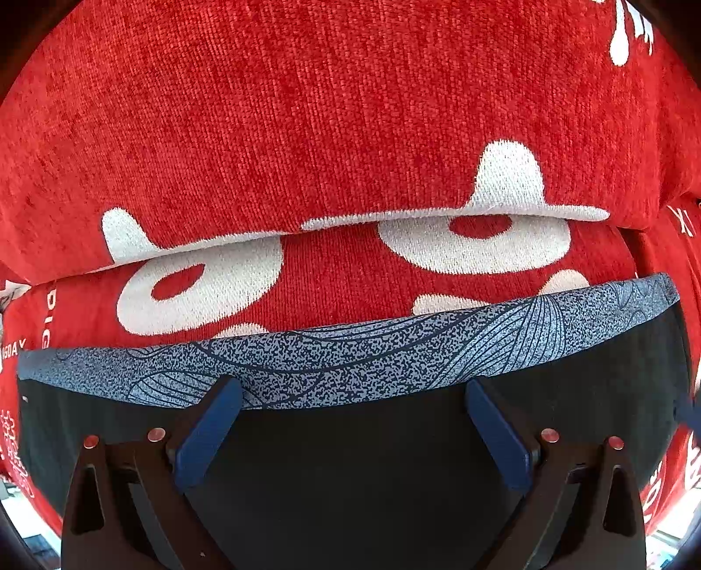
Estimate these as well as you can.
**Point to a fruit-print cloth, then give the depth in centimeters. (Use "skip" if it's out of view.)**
skip

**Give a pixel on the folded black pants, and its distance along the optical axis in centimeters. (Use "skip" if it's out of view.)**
(351, 461), 10.6 centimeters

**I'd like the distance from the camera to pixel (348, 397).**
11.8 centimeters

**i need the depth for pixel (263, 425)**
11.5 centimeters

